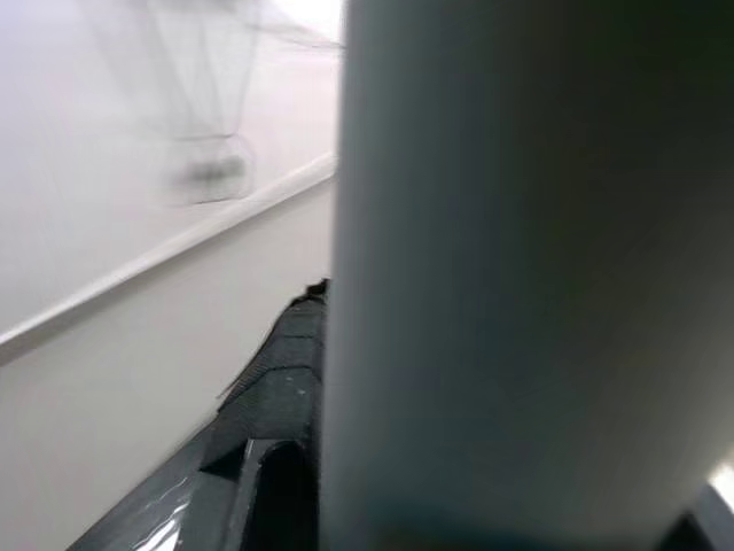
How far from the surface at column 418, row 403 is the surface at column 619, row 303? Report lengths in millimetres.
26
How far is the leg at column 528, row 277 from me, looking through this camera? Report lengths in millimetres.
48
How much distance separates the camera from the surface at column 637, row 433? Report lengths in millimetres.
57
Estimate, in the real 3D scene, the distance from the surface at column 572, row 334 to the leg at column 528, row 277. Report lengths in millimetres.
9
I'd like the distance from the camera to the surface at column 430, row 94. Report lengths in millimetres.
45
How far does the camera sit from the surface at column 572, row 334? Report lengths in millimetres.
50
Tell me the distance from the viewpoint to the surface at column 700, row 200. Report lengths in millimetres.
45
